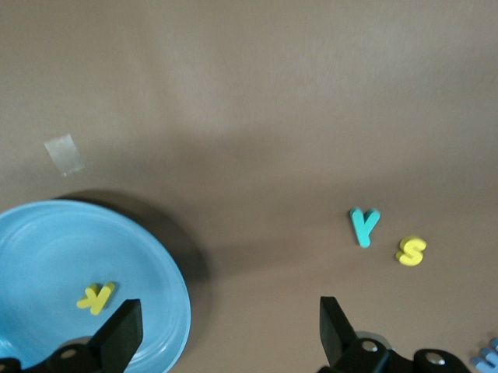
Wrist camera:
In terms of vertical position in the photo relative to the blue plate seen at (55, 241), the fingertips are further down.
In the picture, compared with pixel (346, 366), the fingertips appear higher.
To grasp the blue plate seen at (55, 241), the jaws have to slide left.
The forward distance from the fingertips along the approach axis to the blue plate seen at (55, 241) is 10 cm.
